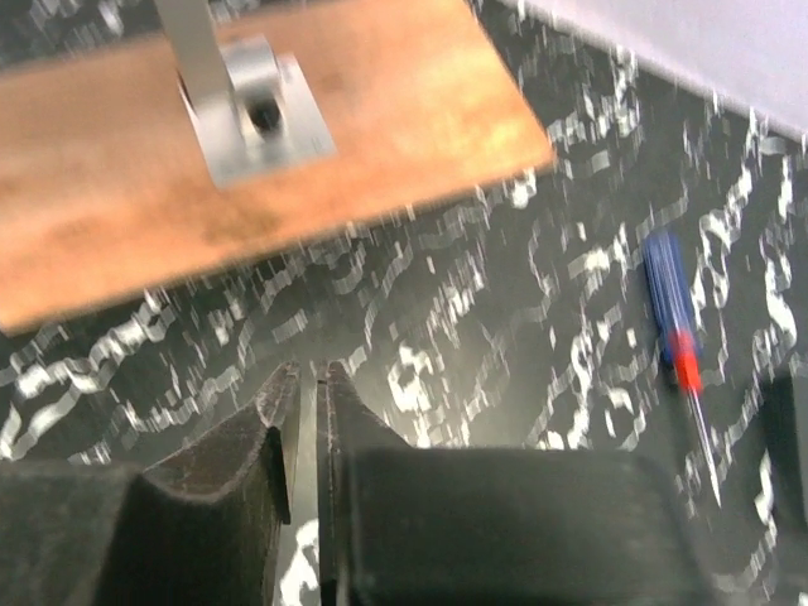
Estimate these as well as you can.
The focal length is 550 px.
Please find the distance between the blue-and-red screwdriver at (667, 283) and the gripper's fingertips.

14.0 in.

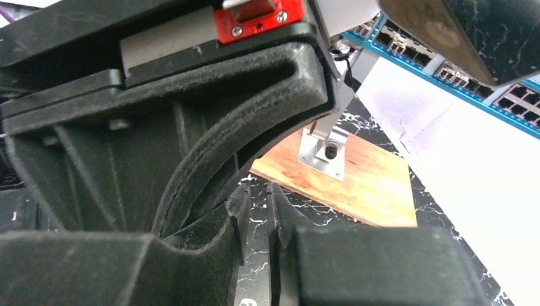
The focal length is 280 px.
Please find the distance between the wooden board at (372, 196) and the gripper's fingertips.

17.4 in.

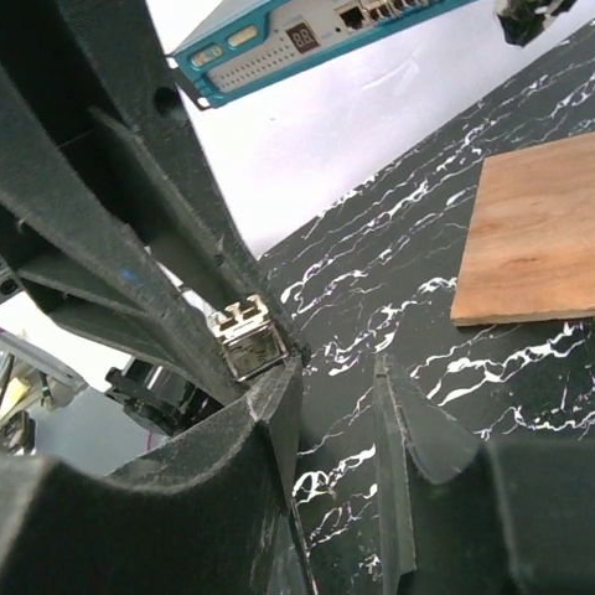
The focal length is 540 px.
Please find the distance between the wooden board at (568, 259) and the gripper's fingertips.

14.4 in.

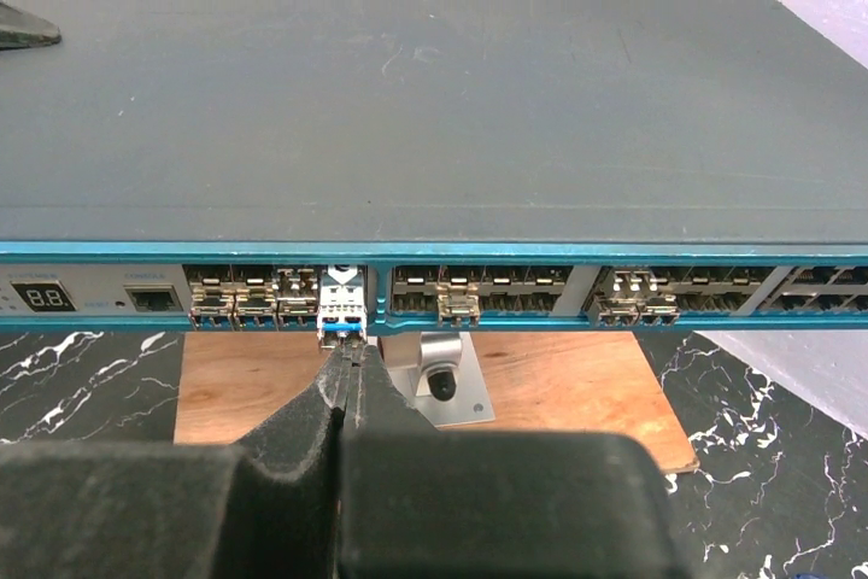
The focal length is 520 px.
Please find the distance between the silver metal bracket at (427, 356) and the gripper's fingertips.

10.8 in.

